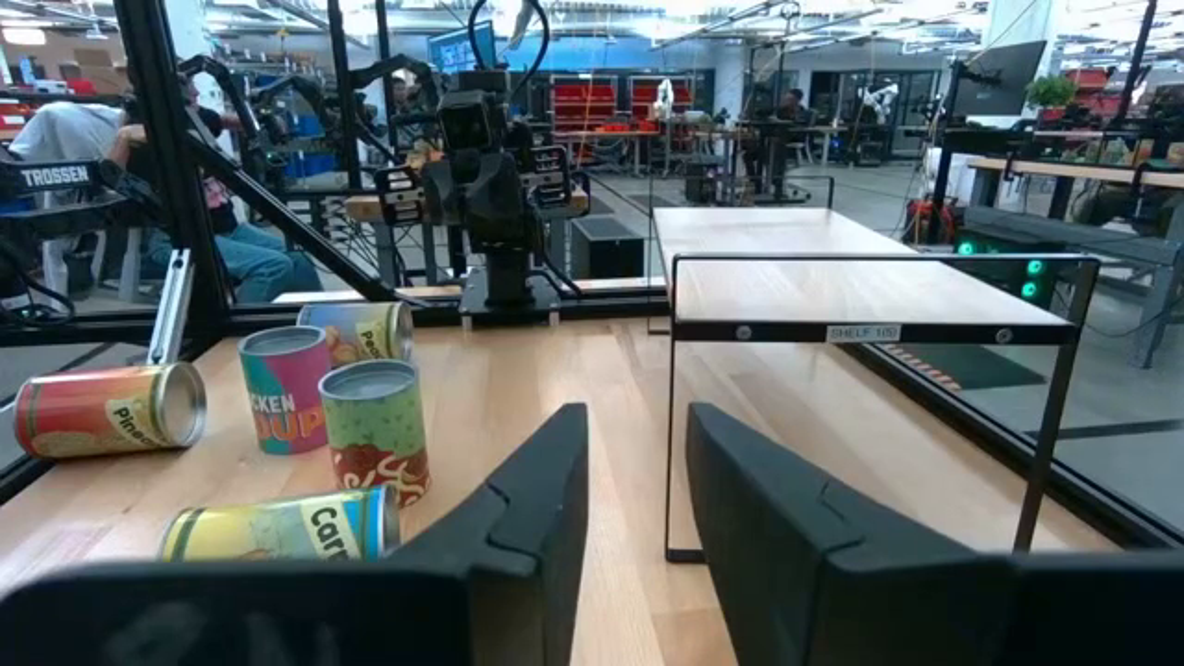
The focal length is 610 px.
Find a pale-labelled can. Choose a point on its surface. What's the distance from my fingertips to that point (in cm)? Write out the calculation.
Where the fingertips would meet: at (647, 432), depth ≈ 10.9 cm
Pale-labelled can: at (339, 526), depth ≈ 28.7 cm
Forward = object depth − fingertip depth = 28.7 − 10.9 = 17.8 cm
Right of the fingertips ≈ -13.0 cm
Down from the fingertips ≈ 7.5 cm
Total distance = √(forward² + right² + down²) = √(17.8² + (-13.0)² + 7.5²) = 23.3 cm
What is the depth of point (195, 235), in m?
0.676
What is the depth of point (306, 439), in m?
0.467
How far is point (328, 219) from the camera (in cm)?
189.1
